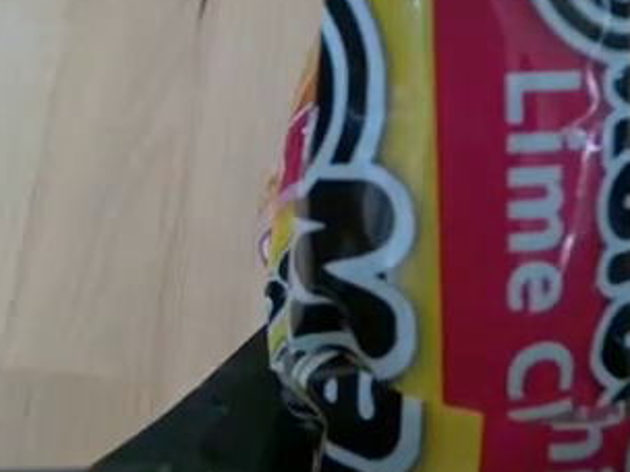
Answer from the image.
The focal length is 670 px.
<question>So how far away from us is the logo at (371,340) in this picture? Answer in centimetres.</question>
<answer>6.4 cm.</answer>
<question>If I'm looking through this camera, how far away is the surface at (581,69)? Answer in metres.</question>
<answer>I'd estimate 0.059 m.</answer>
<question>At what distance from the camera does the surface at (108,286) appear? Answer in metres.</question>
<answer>Maybe 0.186 m.</answer>
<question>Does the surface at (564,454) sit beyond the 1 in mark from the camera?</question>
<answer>Yes.</answer>
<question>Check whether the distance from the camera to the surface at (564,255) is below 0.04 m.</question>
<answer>No.</answer>
